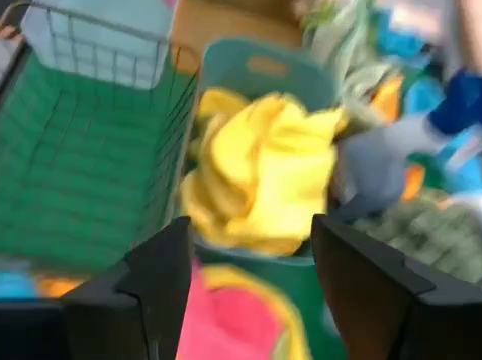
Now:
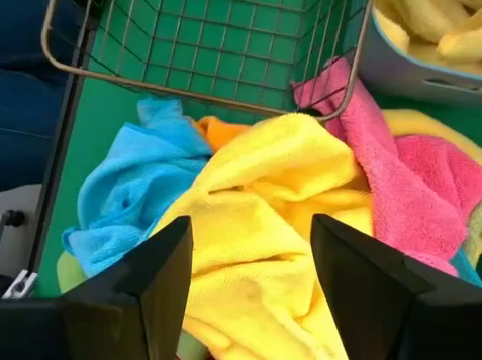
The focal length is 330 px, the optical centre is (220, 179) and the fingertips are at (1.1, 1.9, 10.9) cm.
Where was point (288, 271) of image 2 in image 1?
out of view
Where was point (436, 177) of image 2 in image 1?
[241, 327]
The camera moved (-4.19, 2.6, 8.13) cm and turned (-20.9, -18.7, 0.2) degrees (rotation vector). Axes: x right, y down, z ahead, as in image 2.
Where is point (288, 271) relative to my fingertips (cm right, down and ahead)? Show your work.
Same point in image 1: out of view, so can't triangulate
Depth by eye ≈ 19.8 cm
Right of the camera = (x − centre x) × depth ÷ focal length = (288 − 220) × 19.8 ÷ 330 = 4.1 cm
Down from the camera = (y − centre y) × depth ÷ focal length = (271 − 179) × 19.8 ÷ 330 = 5.5 cm
Offset = (right, down, depth) − fingertips = (4.1, 5.5, 19.8) − (1.1, 1.9, 10.9) = (3.0, 3.6, 8.9) cm
Between the fingers? no
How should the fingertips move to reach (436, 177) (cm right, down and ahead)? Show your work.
Same point in image 1: (241, 327)
Lens distortion: small
With the camera's turn undone = (241, 327) rotated by (20.9, 18.7, -0.2) degrees = (350, 202)
Parallax in x = 350 − 436 = -86 px
Pixels from centre = 350 − 220 = 130 px
Depth = (focal length × move right − pixels from centre × move ahead) ÷ parallax = (330 × (-4.19) − 130 × 8.13) ÷ (-86) = (-1382.7 − 1056.9) ÷ (-86) = -2439.6 ÷ (-86) = 28.4 cm
Right of the camera ≈ 18.8 cm
Down from the camera ≈ -0.2 cm
Offset = (right, down, depth) − fingertips = (18.8, -0.2, 28.4) − (1.1, 1.9, 10.9) = (17.7, -2.1, 17.5) cm
Between the fingers? no
